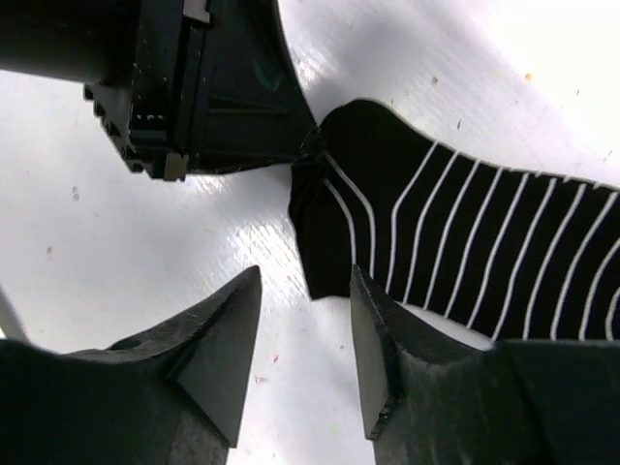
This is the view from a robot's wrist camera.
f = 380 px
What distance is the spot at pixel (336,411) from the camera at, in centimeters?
19.2 centimeters
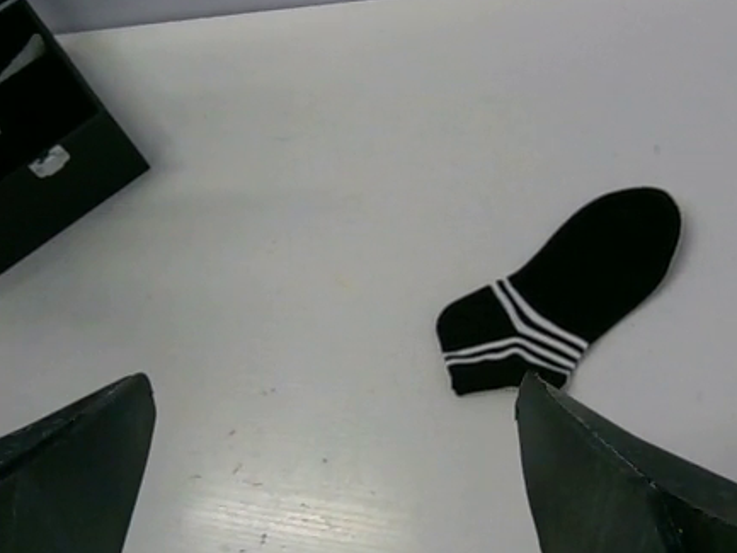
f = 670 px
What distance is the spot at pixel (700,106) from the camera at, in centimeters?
51.8 centimeters
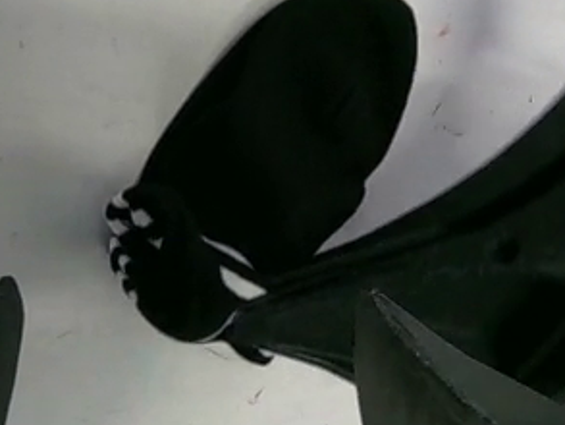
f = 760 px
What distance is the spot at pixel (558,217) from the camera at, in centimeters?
19.4 centimeters
